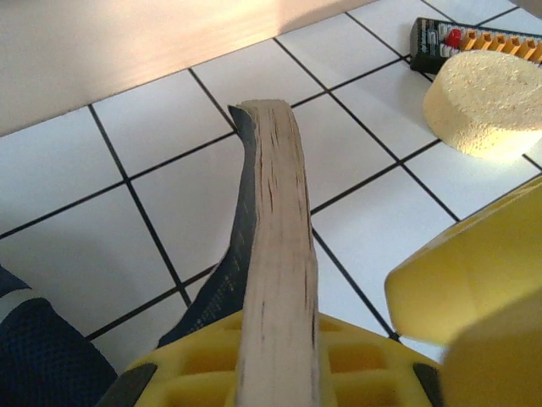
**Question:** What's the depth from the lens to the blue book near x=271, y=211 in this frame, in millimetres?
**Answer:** Around 72 millimetres.

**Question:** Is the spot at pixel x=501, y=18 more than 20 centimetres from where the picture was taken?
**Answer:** yes

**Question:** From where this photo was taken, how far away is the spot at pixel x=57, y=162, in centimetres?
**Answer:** The camera is 27 centimetres from the spot at pixel x=57, y=162.

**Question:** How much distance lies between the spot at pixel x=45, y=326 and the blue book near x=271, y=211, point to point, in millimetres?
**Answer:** Roughly 154 millimetres.

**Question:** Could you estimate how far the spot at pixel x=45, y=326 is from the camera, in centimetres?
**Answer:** Its depth is about 16 centimetres.

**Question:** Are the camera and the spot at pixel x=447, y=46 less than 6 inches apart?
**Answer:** no

